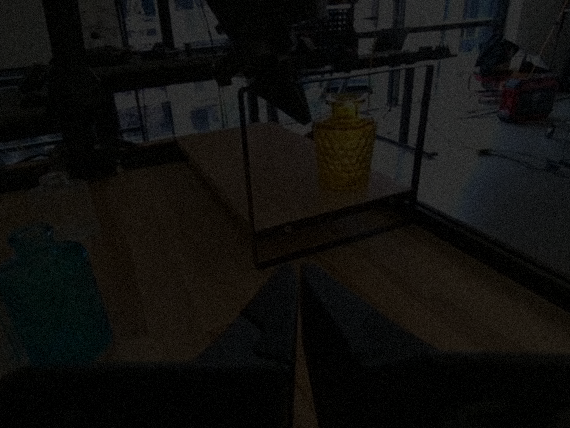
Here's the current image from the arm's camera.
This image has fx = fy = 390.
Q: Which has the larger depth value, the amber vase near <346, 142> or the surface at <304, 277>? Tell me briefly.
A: My answer is the amber vase near <346, 142>.
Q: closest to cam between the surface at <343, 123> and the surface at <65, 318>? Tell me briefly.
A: Closer: the surface at <65, 318>
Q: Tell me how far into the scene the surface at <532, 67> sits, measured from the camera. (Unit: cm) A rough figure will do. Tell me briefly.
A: It's 453 centimetres away.
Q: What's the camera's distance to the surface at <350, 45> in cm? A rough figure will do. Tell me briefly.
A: That's 249 centimetres.
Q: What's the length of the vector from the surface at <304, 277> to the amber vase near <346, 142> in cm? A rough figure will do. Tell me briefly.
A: Close to 36 centimetres.
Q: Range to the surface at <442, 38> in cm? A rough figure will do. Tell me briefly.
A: Estimated at 456 centimetres.
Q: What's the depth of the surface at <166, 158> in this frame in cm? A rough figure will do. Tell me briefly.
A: Maybe 73 centimetres.
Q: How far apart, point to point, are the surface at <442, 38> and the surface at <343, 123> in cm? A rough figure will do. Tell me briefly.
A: That's roughly 489 centimetres.
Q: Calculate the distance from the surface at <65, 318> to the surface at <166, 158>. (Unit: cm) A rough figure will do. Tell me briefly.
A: 50 centimetres
